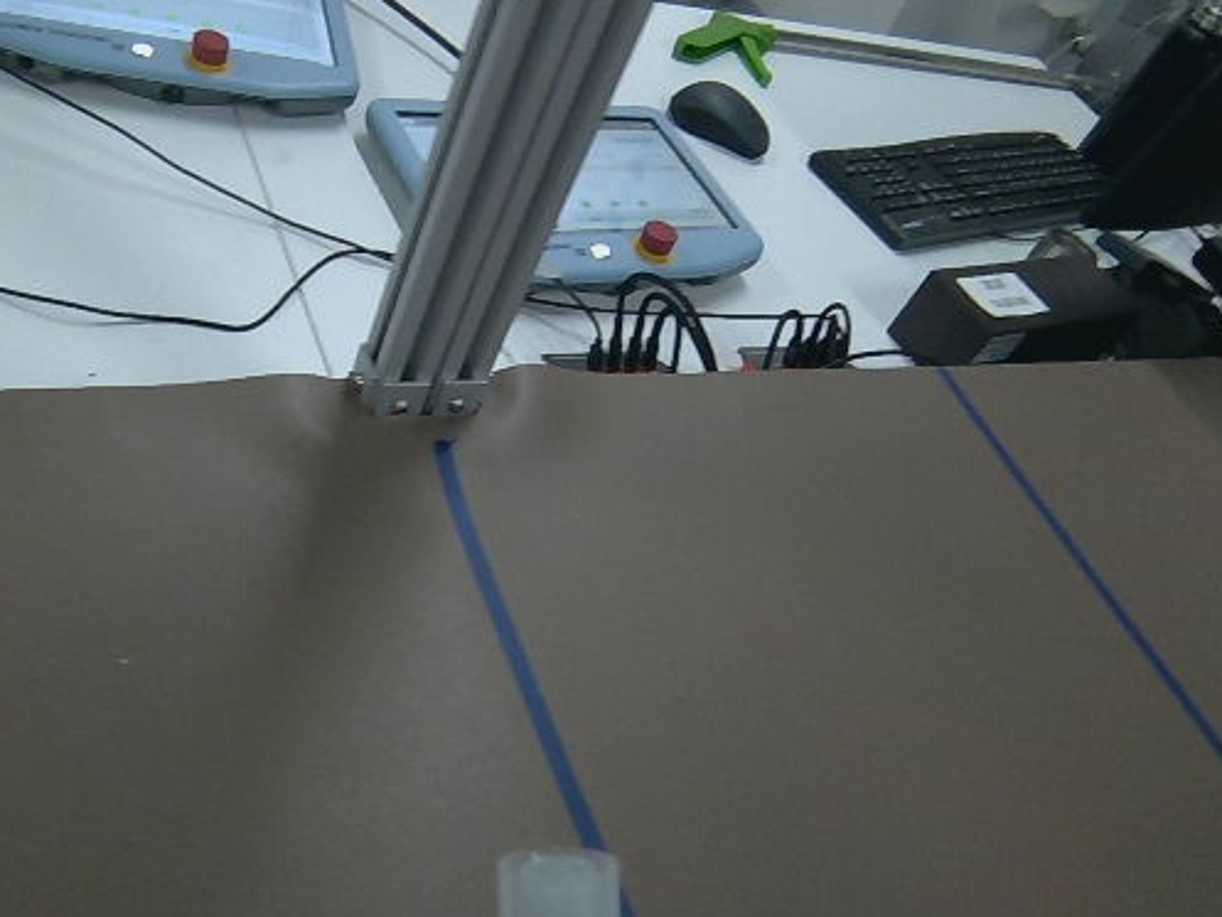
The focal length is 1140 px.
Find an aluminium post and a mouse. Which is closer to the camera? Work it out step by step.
Aluminium post: pixel (507, 173), depth: about 49.5 cm
Mouse: pixel (719, 116), depth: about 112.1 cm
Depths: 49.5 < 112.1
Closer: aluminium post
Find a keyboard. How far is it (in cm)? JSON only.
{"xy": [965, 183], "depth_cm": 121.1}
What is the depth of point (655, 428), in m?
0.658
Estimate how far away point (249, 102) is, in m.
0.928
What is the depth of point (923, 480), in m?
0.706
